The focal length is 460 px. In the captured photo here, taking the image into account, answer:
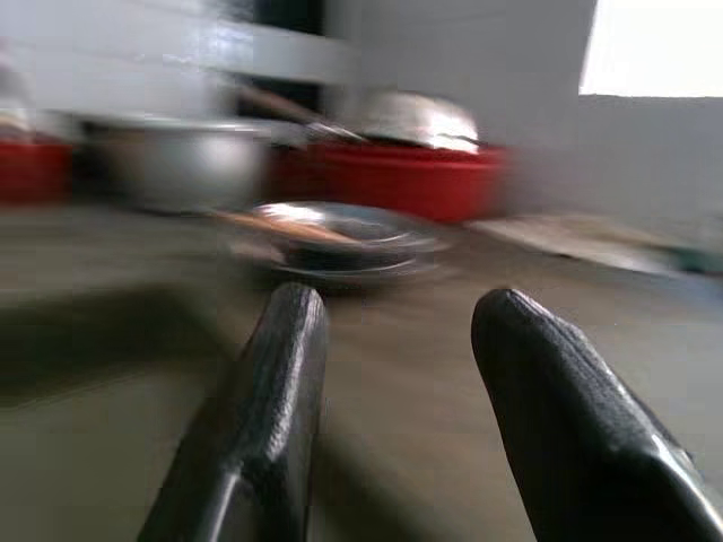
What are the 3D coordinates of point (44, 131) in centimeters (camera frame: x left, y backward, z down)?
(57.0, -81.9, -23.9)

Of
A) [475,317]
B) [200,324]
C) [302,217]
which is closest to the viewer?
[475,317]

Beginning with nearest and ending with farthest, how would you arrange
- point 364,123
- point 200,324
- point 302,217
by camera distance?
point 200,324 → point 302,217 → point 364,123

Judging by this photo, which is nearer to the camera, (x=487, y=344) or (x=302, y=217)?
(x=487, y=344)

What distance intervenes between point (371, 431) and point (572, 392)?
185 mm

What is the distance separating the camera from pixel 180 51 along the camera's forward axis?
0.90 meters

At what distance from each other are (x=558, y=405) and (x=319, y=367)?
4.0cm

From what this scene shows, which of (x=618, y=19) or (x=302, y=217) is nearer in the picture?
(x=302, y=217)

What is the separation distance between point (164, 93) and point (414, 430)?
0.90 metres

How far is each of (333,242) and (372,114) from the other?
0.35 metres

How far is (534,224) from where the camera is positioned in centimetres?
68.7

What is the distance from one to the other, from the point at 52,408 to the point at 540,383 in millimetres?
463

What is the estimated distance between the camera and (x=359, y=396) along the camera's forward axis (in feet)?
0.86

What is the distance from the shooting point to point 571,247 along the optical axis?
57.8 cm

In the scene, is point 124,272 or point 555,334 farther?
point 124,272

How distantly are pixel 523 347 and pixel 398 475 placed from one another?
0.494 feet

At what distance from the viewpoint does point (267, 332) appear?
0.08 meters

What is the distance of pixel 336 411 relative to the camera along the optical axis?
24.8 cm

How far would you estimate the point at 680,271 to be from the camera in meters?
0.52

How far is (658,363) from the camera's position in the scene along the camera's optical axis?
321mm

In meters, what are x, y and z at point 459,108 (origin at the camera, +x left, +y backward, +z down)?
(-0.178, -0.850, -0.289)

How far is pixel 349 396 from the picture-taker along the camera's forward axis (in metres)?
0.26

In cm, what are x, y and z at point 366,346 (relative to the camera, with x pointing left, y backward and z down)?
(-0.3, -32.0, 5.7)
